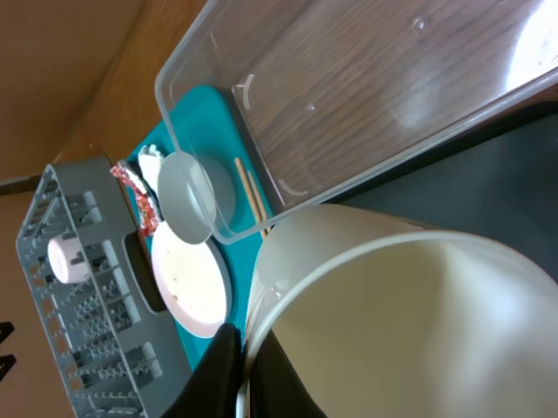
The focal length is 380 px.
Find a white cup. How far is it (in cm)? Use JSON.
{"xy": [70, 268], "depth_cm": 74.3}
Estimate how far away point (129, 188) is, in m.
0.651
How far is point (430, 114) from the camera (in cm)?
29.3
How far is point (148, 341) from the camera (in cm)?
63.2
